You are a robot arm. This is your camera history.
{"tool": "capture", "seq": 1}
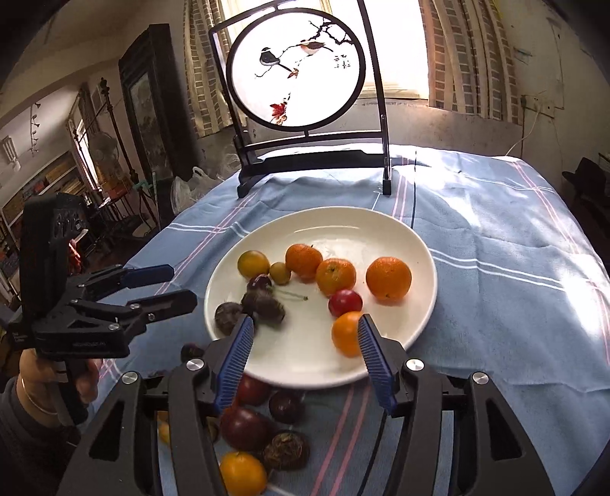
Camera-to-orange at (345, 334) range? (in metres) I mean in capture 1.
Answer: Around 0.184 m
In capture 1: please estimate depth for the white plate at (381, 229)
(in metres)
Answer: Around 0.295 m
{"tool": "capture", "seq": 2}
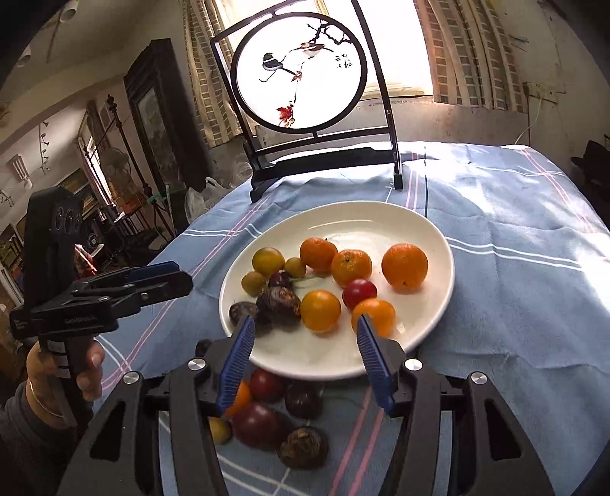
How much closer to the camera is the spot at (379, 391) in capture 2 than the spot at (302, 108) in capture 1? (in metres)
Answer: 0.349 m
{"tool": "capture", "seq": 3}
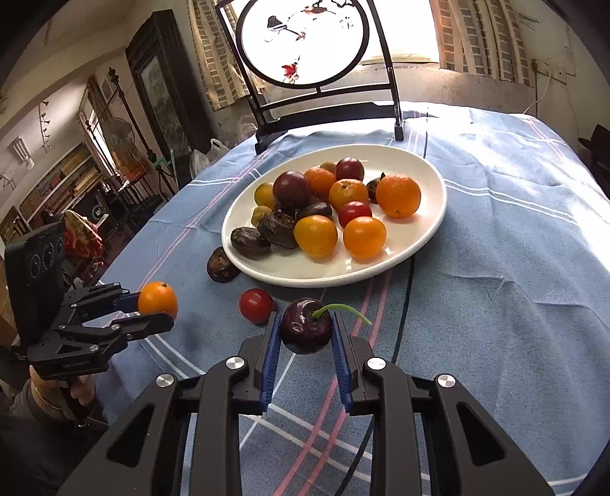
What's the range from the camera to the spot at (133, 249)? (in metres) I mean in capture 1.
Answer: Around 2.046 m
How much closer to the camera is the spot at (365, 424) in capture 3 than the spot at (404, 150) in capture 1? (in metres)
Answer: 0.449 m
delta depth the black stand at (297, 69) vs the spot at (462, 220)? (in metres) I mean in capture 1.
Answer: Around 0.053 m
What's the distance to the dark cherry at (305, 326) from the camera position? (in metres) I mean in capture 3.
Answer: Around 0.112 m
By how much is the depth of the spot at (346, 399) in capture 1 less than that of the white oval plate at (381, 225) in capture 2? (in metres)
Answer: 0.126 m
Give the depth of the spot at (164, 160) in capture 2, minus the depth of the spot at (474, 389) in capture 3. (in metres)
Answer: 1.334 m
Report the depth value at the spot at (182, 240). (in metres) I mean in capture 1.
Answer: Around 0.428 m
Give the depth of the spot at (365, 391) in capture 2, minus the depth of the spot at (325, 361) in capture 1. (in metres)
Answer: -0.032 m
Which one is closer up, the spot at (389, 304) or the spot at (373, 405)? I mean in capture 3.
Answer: The spot at (373, 405)
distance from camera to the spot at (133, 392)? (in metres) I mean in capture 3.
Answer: Around 0.155 m
